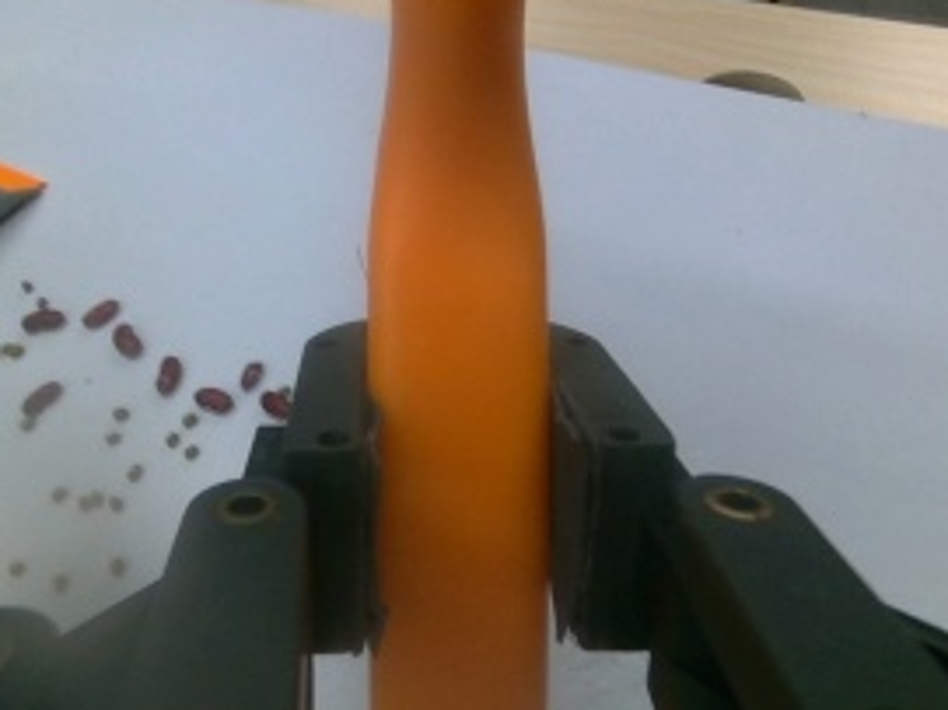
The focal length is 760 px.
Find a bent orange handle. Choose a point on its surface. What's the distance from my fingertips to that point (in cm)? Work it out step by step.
Where the fingertips would meet: pixel (436, 395), depth ~ 11.2 cm
Bent orange handle: pixel (456, 260), depth ~ 8.4 cm
Forward = object depth - fingertip depth = 8.4 - 11.2 = -2.8 cm
Right of the fingertips ~ 0.0 cm
Down from the fingertips ~ -1.7 cm
Distance = sqrt(forward**2 + right**2 + down**2) = sqrt((-2.8)**2 + 0.0**2 + (-1.7)**2) = 3.3 cm
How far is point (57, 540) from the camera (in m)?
0.249
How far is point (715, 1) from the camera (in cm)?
40.1
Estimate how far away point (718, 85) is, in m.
0.332
